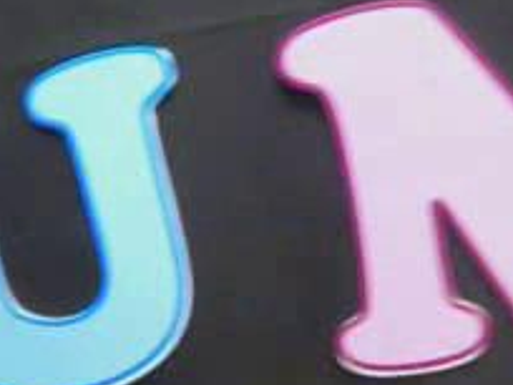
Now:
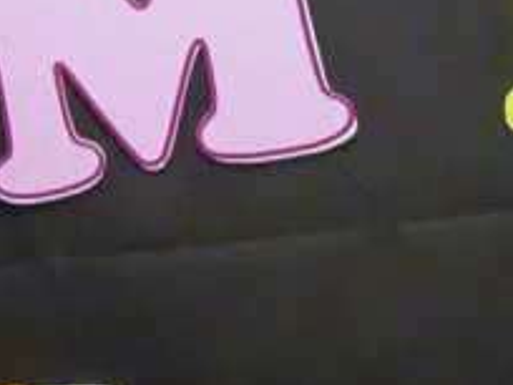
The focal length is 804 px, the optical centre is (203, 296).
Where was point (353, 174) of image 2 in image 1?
out of view
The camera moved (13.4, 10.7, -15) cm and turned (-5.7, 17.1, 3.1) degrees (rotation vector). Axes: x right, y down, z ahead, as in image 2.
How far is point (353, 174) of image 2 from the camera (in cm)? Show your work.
Same point in image 1: out of view, so can't triangulate
Depth ≈ 74.2 cm
